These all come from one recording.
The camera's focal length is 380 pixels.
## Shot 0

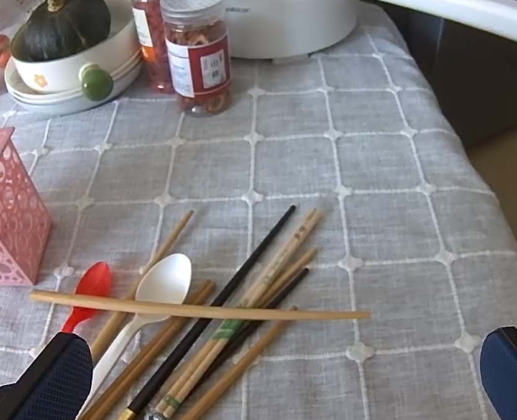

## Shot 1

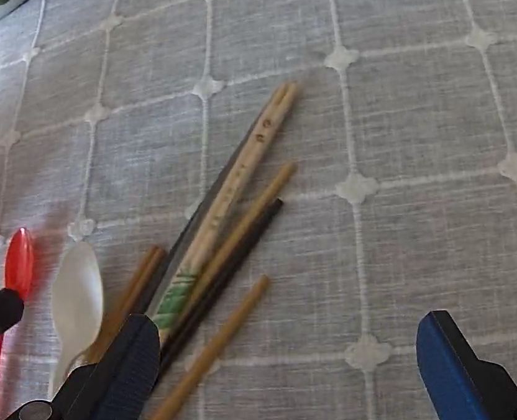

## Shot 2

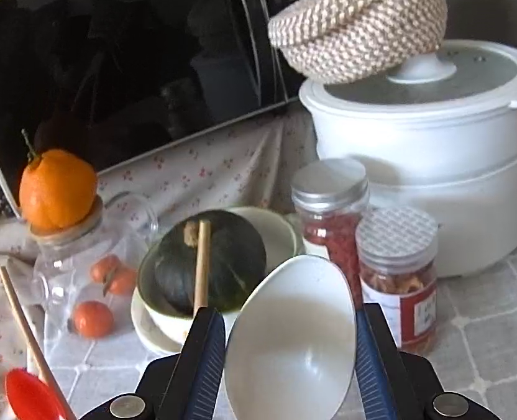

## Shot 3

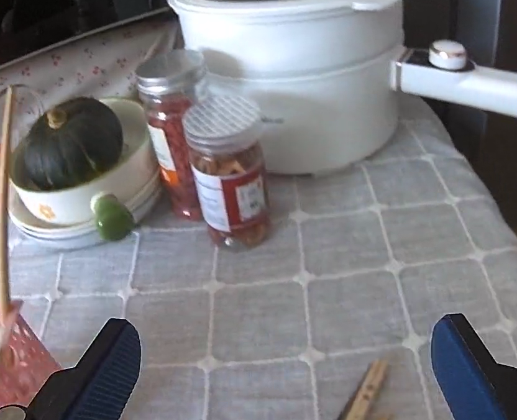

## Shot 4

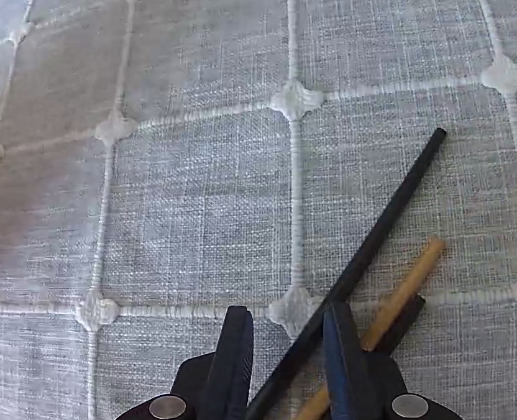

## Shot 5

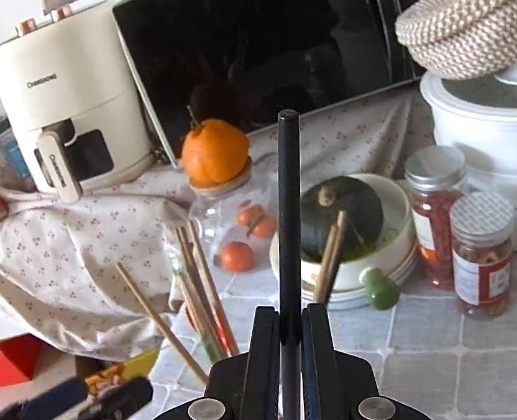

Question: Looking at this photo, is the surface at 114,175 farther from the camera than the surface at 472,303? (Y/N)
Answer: Y.

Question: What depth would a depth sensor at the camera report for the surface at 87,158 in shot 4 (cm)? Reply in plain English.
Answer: 17.1 cm or so.

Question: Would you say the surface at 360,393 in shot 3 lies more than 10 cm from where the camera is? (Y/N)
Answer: Y.

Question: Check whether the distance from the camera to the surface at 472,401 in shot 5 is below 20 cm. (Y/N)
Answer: N.

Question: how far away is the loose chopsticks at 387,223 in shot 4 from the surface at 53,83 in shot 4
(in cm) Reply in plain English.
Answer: Close to 15.8 cm.

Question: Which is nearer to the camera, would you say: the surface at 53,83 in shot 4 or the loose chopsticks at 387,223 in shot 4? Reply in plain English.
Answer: the loose chopsticks at 387,223 in shot 4

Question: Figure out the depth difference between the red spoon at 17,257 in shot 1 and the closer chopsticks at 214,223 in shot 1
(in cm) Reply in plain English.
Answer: Something like 3.1 cm.

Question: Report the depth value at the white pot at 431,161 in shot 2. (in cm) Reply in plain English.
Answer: Depth: 33.5 cm.

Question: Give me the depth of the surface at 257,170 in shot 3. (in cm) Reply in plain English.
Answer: Estimated at 34.8 cm.

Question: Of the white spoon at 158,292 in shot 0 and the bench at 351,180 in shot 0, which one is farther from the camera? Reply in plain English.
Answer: It would be the bench.

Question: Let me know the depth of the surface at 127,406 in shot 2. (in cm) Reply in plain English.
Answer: Somewhere near 8.0 cm.

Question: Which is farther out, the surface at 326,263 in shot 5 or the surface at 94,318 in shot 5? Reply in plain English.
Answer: The surface at 94,318 in shot 5 is the more distant one.

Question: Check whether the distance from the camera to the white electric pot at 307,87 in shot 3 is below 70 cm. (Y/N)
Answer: Y.

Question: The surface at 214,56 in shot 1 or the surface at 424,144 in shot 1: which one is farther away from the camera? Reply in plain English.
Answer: I think the surface at 214,56 in shot 1.

